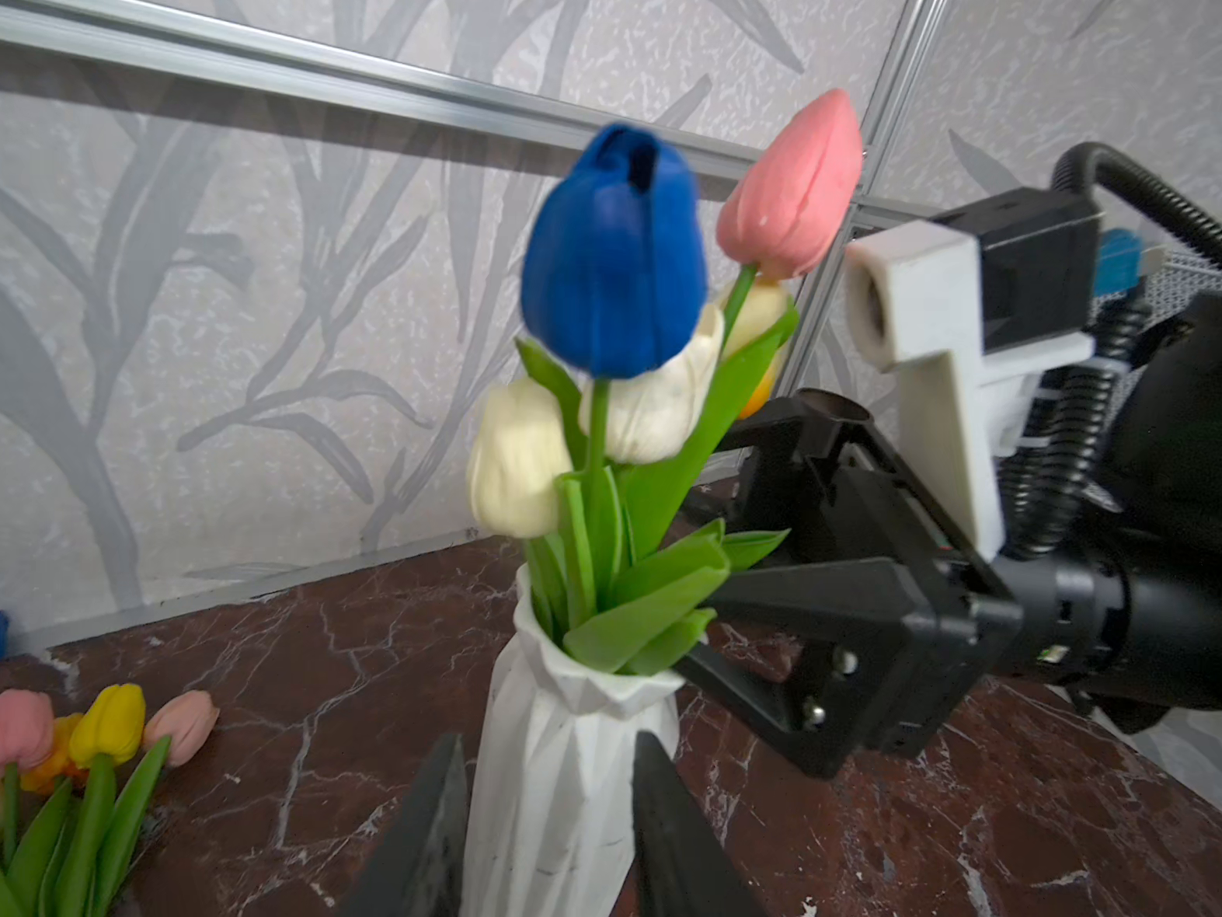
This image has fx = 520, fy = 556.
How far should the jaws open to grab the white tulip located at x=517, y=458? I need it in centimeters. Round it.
I'd put it at 3 cm.

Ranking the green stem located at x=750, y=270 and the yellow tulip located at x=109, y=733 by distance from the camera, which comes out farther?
The yellow tulip, it's more distant.

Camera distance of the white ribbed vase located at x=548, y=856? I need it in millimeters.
204 mm.

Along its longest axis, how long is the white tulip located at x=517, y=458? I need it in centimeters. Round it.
Somewhere around 4 cm.

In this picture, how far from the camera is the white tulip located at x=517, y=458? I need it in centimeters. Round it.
That's 15 cm.

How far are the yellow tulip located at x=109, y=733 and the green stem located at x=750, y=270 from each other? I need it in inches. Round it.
It comes to 16 in.

